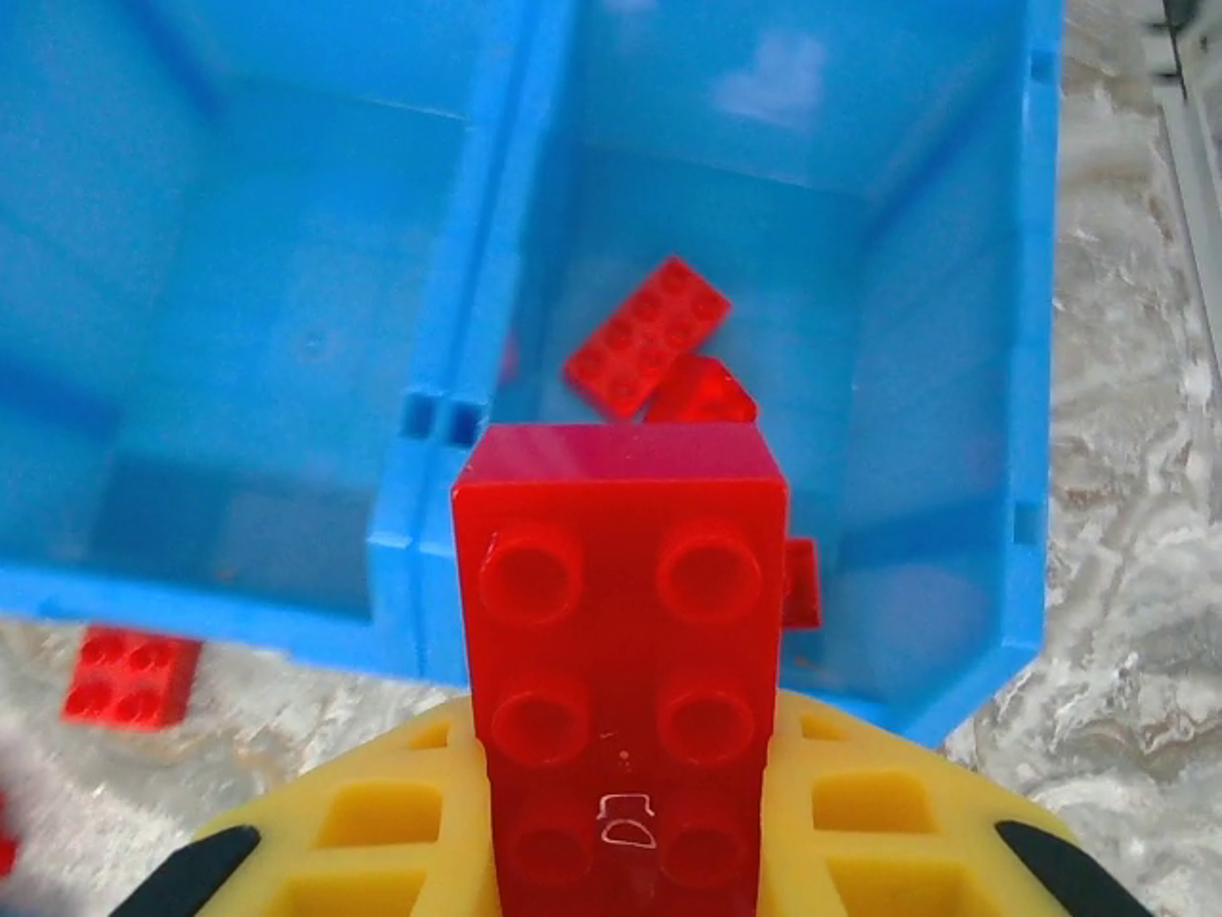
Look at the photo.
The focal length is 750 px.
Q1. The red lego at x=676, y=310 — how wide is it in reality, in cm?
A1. 2.9

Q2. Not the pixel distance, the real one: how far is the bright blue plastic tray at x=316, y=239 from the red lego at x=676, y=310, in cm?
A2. 14.9

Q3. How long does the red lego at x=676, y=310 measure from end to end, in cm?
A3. 6.4

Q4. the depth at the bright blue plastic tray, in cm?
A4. 30.0

